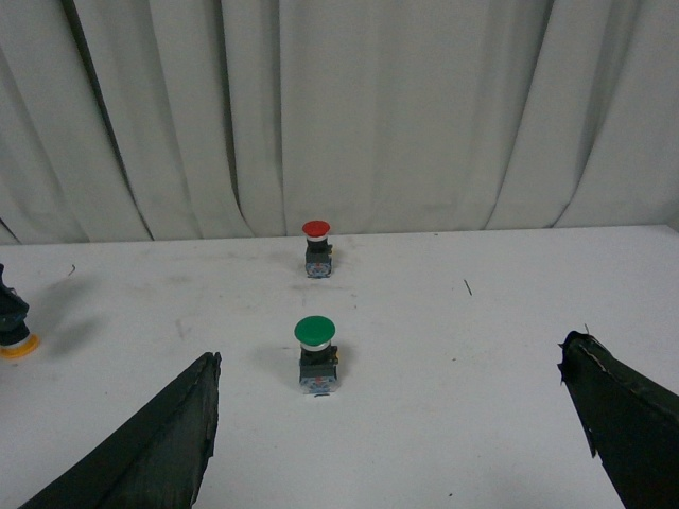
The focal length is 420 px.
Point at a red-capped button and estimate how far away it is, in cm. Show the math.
Location: (314, 228)
Opposite edges: (302, 229), (329, 229)
Size in the image = 329 - 302 = 27 px
Actual size: about 3.6 cm
Depth = focal length * actual size / size in the image = 420 * 3.6 / 27 = 56.0 cm
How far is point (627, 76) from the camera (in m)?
0.552
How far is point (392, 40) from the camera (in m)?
0.532
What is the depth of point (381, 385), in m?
0.433
